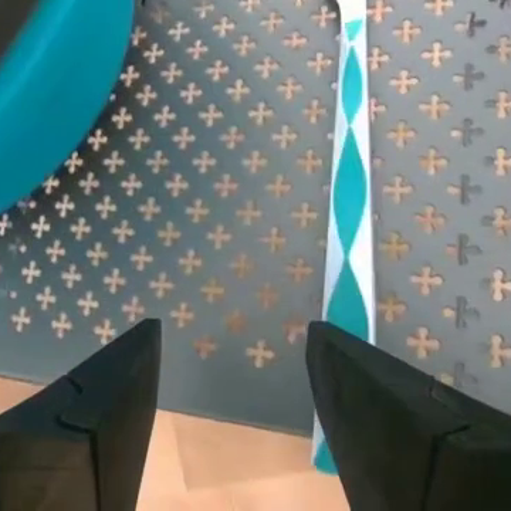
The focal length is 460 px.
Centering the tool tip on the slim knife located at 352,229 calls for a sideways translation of 0.03 m right.
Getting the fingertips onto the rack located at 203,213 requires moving 0.01 m left, 0.02 m up and 0.04 m forward.
